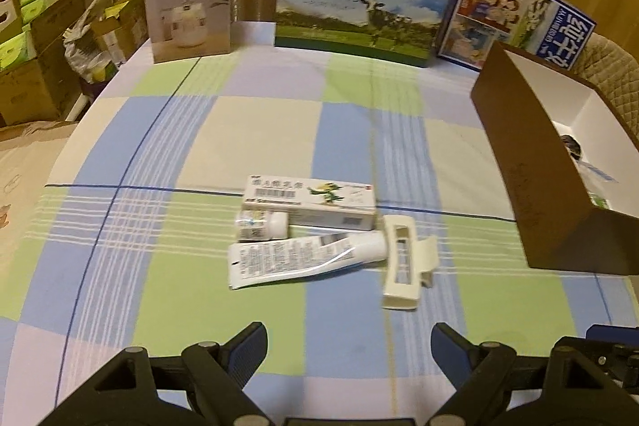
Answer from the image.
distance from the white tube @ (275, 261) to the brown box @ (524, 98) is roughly 35.4 centimetres
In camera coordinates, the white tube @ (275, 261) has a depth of 28.8 centimetres.
